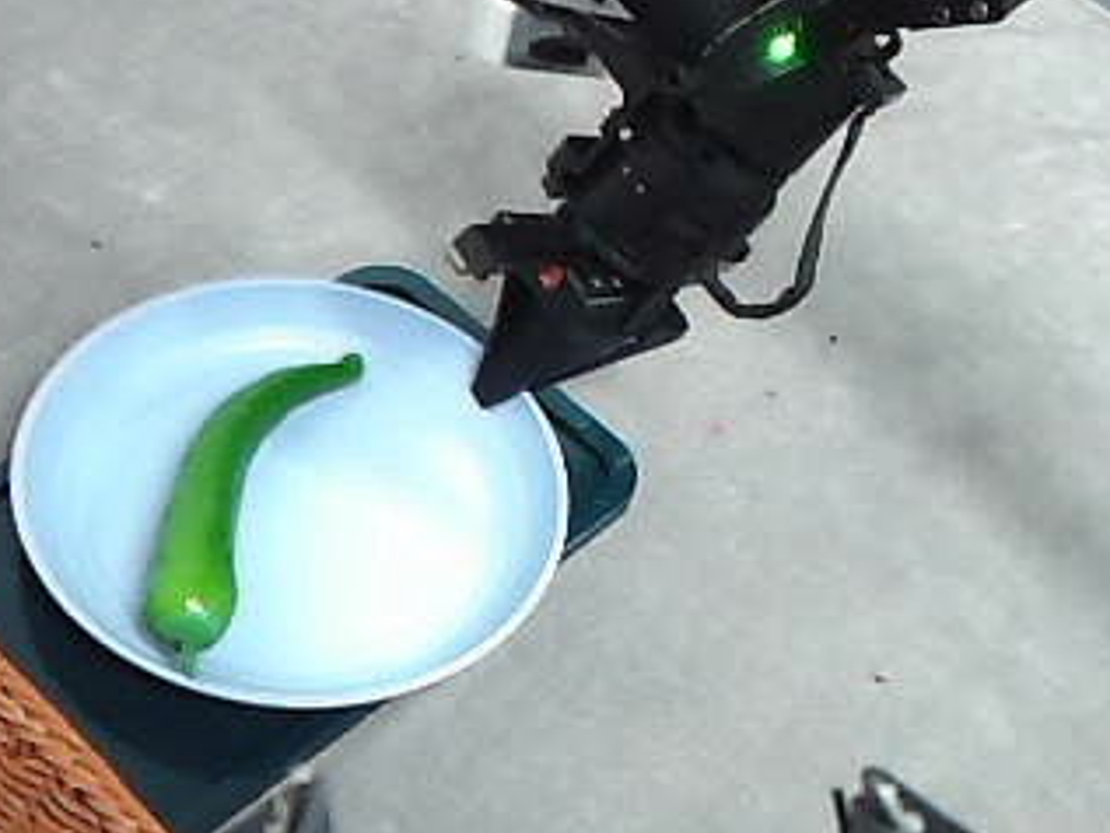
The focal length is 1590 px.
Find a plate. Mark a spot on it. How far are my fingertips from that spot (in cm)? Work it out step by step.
Where the fingertips would meet: at (593, 827), depth ~ 13.3 cm
Plate: at (400, 505), depth ~ 62.0 cm
Ahead = object depth - fingertip depth = 62.0 - 13.3 = 48.7 cm
Right of the fingertips ~ -7.5 cm
Down from the fingertips ~ -2.7 cm
Distance = sqrt(ahead**2 + right**2 + down**2) = sqrt(48.7**2 + (-7.5)**2 + (-2.7)**2) = 49.3 cm
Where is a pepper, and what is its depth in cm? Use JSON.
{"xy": [190, 575], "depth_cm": 55.4}
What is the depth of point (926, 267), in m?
0.782
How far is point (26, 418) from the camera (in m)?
0.580
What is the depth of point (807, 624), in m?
0.629
